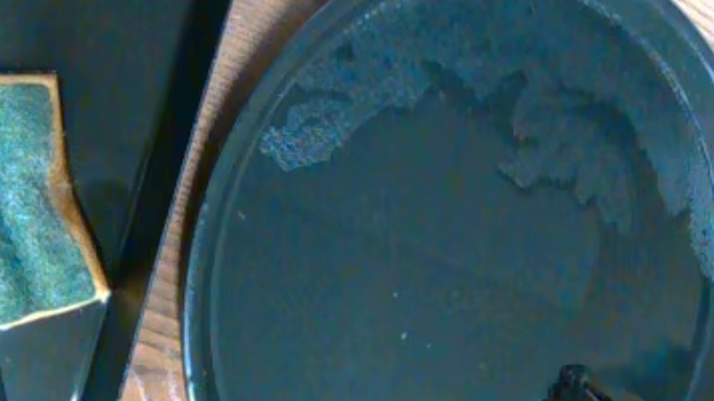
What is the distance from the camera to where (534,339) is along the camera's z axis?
1.239 feet

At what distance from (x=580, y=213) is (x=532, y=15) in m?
0.115

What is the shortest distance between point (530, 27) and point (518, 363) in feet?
0.600

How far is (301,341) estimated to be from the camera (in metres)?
0.310

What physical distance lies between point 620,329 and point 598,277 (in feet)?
0.122

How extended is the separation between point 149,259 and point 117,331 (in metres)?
0.033

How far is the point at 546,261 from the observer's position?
14.87 inches

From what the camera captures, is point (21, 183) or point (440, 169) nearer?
point (21, 183)

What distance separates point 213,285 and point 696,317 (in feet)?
1.029

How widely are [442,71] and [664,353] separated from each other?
233 mm

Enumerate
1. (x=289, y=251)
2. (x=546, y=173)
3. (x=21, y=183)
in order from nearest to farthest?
1. (x=21, y=183)
2. (x=289, y=251)
3. (x=546, y=173)

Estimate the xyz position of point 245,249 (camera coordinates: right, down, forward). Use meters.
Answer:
(-0.051, 0.022, 0.292)

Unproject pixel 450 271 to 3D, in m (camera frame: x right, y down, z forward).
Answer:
(0.047, 0.036, 0.348)

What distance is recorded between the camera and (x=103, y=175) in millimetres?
261

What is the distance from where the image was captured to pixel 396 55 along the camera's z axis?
319 millimetres

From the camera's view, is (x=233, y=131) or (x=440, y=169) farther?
(x=440, y=169)

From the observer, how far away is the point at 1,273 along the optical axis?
22.7 centimetres

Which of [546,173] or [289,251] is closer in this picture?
[289,251]

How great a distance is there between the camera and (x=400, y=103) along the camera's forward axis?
324 mm

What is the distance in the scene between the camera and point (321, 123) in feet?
0.999

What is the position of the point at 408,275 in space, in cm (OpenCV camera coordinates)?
(2.4, 3.7, 33.6)

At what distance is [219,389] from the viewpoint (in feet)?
0.958

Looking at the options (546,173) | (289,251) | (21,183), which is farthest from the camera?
(546,173)
